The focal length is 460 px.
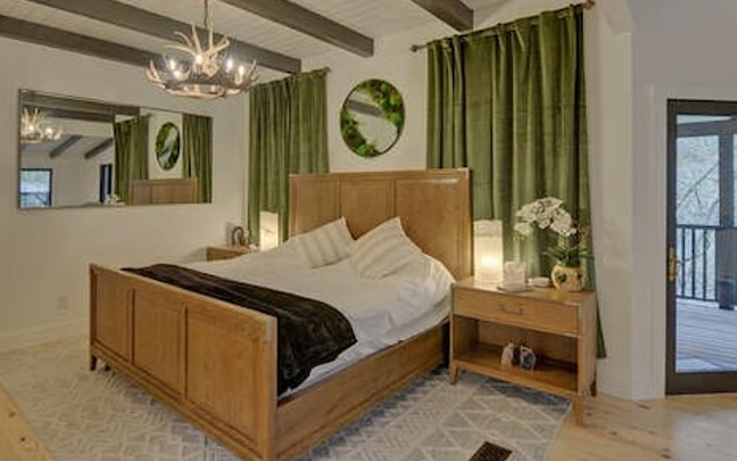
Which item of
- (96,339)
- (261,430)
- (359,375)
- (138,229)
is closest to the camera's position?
(261,430)

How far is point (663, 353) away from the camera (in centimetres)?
343

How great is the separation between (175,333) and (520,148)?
8.91 ft

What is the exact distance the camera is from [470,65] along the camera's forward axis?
3.80 m

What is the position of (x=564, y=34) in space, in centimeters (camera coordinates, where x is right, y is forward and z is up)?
(136, 339, 138)

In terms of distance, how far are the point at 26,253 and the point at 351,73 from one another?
3.45 metres

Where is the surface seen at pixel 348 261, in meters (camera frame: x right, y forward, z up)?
(-0.19, 4.03, -0.26)

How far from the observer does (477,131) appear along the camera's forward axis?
3767mm

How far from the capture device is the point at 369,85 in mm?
4507

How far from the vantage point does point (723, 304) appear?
363 cm

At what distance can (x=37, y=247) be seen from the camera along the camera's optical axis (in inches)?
153

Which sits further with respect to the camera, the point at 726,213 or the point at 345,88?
the point at 345,88

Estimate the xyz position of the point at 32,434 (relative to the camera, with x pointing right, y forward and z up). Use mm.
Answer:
(-1911, 2486, -1161)

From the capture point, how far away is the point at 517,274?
329 centimetres

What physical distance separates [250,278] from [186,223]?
86.2 inches

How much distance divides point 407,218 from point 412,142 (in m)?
0.71

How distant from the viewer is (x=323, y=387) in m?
2.42

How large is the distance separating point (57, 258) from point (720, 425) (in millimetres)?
5125

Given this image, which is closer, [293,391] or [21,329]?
[293,391]

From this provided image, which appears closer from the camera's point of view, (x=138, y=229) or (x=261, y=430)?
(x=261, y=430)

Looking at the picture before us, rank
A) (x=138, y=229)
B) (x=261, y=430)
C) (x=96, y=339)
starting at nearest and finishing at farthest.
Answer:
(x=261, y=430)
(x=96, y=339)
(x=138, y=229)

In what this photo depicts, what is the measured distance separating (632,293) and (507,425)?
4.19 ft

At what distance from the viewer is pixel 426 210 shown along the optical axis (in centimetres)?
401
